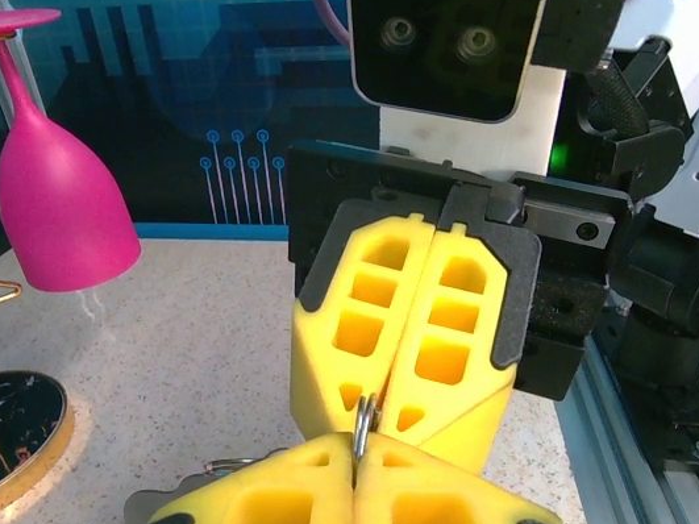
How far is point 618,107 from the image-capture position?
22.1 centimetres

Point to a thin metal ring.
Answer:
(362,424)

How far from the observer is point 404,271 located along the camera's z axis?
120 mm

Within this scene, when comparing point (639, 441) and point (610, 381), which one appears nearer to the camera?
point (639, 441)

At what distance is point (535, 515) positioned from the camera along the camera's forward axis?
0.064m

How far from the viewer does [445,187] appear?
14.2 centimetres

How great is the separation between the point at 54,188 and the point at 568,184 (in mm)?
309

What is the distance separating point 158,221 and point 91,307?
0.821 ft

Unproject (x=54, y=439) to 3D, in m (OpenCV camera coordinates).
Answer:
(-0.231, 0.138, 0.393)

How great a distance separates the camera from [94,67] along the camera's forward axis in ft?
2.308

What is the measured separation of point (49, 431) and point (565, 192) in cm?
41.7

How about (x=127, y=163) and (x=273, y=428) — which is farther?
(x=127, y=163)

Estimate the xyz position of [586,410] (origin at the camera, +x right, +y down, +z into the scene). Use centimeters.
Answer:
(19.9, 12.4, 42.4)

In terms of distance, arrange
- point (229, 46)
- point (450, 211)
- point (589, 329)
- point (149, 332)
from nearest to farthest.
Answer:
point (450, 211), point (589, 329), point (149, 332), point (229, 46)

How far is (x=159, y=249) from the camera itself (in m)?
0.712

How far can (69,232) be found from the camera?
0.338m

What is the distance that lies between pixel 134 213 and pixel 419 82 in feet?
2.530

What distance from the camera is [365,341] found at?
0.116 meters
